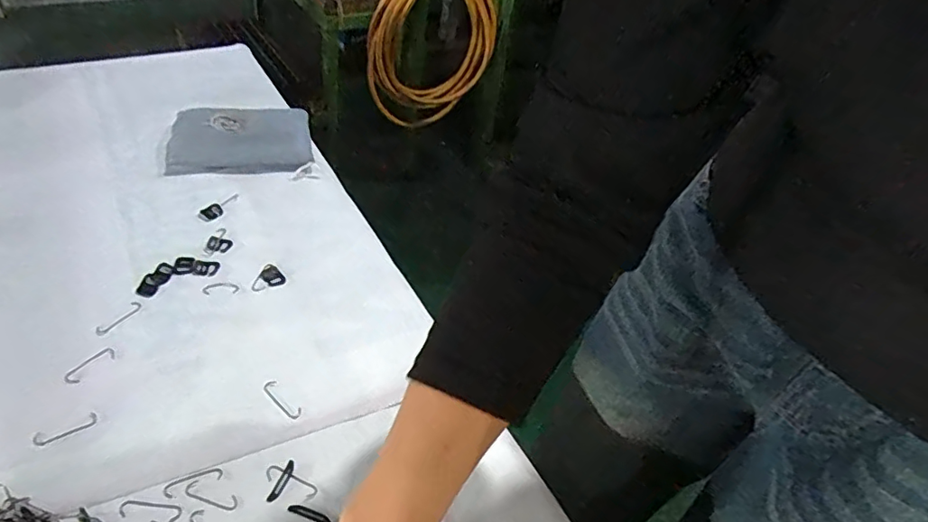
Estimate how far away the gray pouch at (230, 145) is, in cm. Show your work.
Edges: (166, 143), (312, 143)
Physical span ≈ 18.2 cm
Span in the image = 312 − 166 = 146 px
Focal length ≈ 550 px
Depth = focal length × physical span / span in the image = 550 × 18.2 / 146 = 68.6 cm
